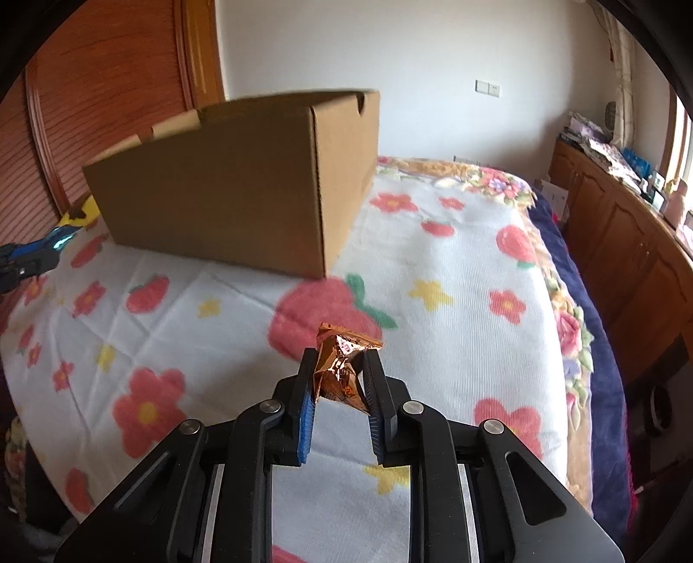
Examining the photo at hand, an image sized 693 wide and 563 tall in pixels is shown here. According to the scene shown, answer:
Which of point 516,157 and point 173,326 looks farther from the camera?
point 516,157

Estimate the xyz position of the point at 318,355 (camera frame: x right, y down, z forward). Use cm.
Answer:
(-0.9, 3.0, 11.3)

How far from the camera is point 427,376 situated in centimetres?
14.4

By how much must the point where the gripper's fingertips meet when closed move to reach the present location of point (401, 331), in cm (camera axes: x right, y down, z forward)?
(3.9, -0.8, 3.8)

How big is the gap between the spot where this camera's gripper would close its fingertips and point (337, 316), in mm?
52

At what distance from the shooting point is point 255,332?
0.556ft

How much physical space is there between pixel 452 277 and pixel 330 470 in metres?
0.165

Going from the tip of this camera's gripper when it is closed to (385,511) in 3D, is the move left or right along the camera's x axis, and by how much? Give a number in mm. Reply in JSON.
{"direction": "right", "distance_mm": 21}

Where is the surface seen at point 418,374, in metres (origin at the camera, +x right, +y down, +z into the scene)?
(0.046, 0.051, 0.145)

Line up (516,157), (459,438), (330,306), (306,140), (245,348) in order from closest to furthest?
1. (459,438)
2. (306,140)
3. (245,348)
4. (330,306)
5. (516,157)

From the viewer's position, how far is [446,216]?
26.8 cm

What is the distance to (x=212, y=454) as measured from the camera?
0.206ft

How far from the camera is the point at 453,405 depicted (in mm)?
129

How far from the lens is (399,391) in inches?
3.49

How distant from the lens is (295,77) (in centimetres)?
146.2

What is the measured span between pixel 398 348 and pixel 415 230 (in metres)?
0.136

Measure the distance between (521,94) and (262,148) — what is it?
6.504ft

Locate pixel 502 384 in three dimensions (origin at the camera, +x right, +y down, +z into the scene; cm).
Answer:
(10.0, 6.0, 13.4)

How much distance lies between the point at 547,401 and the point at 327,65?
6.645 ft

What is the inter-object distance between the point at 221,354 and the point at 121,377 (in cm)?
8.7

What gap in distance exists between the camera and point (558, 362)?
0.139 m

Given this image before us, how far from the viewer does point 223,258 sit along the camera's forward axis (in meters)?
0.215

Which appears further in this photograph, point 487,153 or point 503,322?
point 487,153

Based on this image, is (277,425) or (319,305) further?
(319,305)

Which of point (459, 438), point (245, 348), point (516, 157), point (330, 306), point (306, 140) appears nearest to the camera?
point (459, 438)

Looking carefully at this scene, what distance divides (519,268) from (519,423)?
150mm

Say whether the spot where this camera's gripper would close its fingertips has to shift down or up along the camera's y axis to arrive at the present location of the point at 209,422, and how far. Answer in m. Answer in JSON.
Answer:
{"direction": "down", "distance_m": 0.040}
